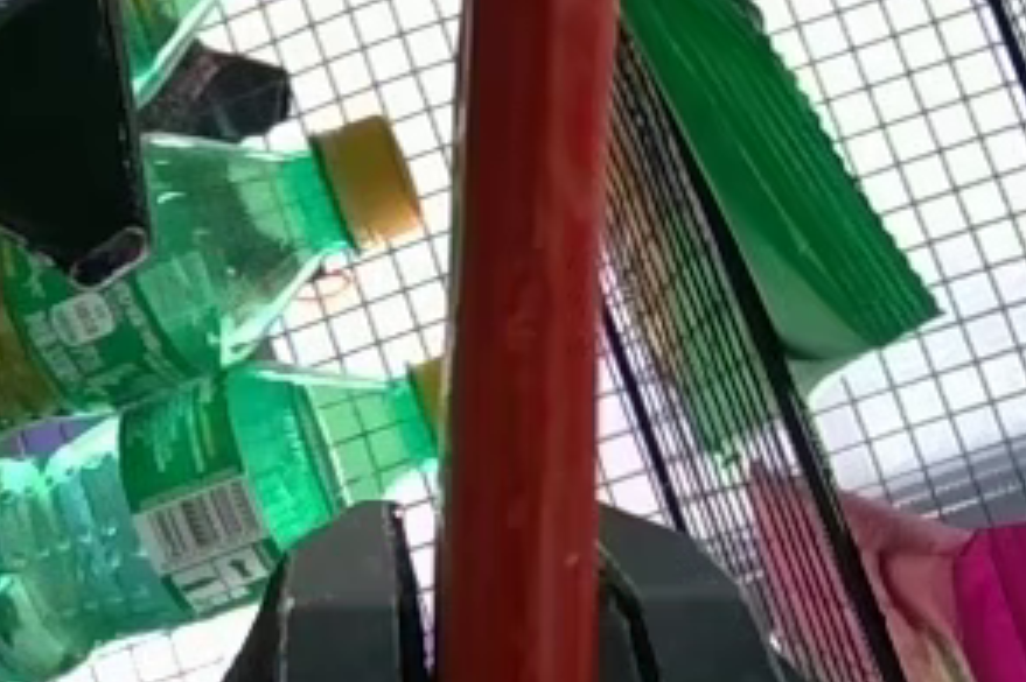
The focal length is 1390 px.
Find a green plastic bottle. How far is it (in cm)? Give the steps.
Pixel: (155, 522)
Endpoints: (135, 407), (214, 609)
Span in pixels = √((214 - 135)² + (609 - 407)²) = 217 px
Physical span ≈ 5.6 cm
Depth = focal length · physical span / span in pixels = 1390 · 5.6 / 217 = 35.9 cm
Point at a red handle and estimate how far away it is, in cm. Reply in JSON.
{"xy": [516, 669], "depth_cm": 6.2}
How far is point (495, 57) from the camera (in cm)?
6.1
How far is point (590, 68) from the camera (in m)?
0.06
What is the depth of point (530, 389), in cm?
6.0
